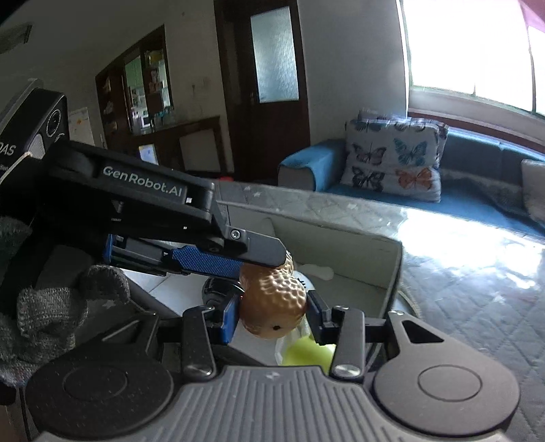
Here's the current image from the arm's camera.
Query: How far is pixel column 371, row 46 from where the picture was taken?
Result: It's roughly 131.9 centimetres from the lens.
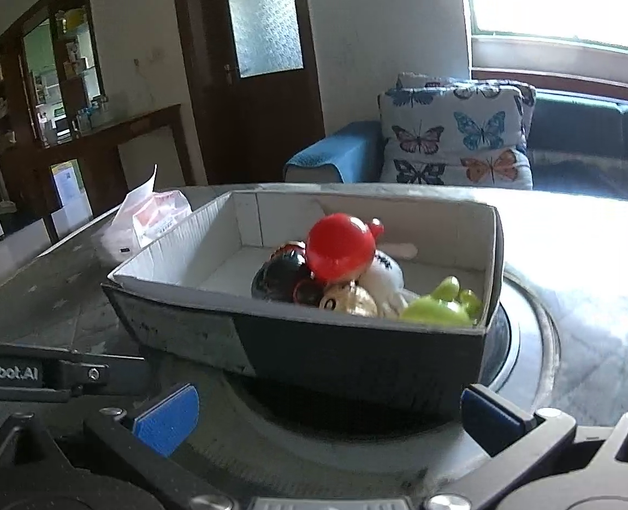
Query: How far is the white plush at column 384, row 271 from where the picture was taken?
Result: It's roughly 30.0 centimetres from the lens.
